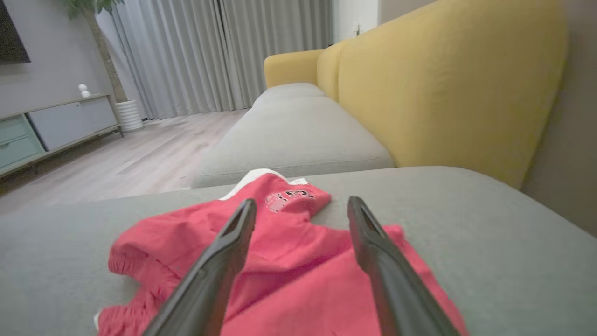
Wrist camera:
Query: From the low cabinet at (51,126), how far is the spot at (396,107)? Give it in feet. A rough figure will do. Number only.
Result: 8
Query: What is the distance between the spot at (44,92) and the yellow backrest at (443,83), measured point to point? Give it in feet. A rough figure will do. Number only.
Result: 10
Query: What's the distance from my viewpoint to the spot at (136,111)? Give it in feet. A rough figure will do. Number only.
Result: 9
